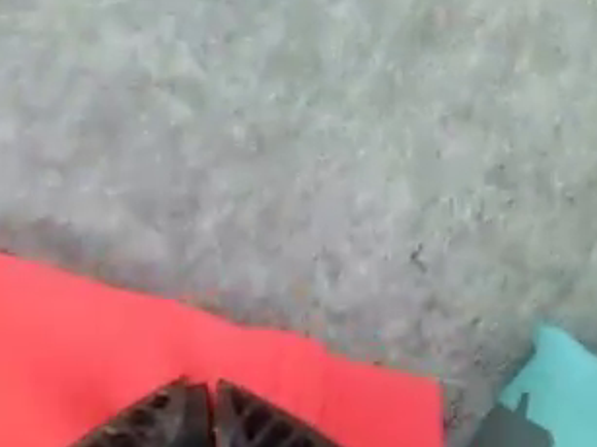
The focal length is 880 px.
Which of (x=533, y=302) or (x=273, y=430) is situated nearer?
(x=273, y=430)

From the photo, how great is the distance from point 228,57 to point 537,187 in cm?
5.5

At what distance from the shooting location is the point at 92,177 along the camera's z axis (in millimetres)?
136

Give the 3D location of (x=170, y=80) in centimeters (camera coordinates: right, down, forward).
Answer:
(-2.0, -2.2, 13.6)

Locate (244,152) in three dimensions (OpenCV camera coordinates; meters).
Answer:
(-0.009, -0.011, 0.139)

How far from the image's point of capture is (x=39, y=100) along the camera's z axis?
0.438 feet

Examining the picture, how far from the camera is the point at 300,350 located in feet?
0.46

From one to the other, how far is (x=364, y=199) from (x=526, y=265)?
30mm

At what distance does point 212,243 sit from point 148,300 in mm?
14

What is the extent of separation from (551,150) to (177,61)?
62mm

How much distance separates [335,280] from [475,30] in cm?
4.5

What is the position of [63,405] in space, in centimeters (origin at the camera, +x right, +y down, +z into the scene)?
(-3.6, 2.8, 13.3)

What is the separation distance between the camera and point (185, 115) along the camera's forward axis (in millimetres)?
137

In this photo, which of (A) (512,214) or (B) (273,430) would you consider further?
(A) (512,214)

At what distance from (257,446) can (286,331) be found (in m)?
0.03

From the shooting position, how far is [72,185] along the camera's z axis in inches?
5.33

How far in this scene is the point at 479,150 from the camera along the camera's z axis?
0.14 m

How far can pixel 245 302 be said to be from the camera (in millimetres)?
141

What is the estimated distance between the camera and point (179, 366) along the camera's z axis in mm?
135

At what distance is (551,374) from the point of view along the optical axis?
13.6 cm
